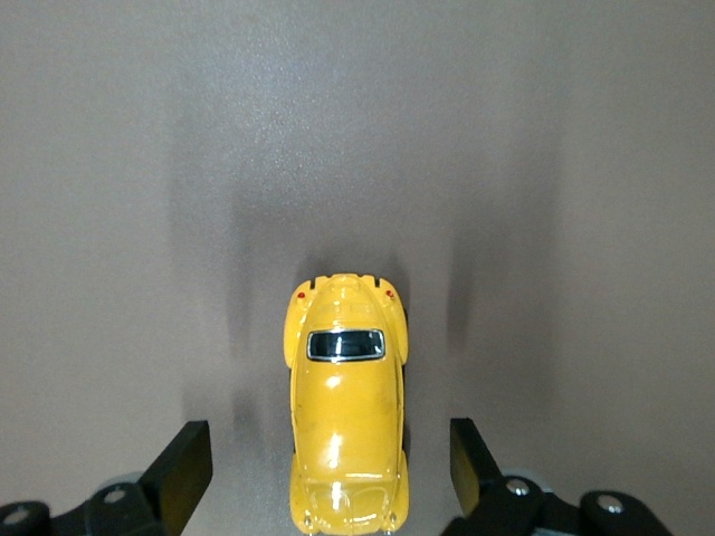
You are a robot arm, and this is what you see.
Input: Which way and how far, horizontally and vertically, to line the fingers up with the yellow beetle car located at column 346, row 348?
Output: 0.2 in right, 1.3 in up
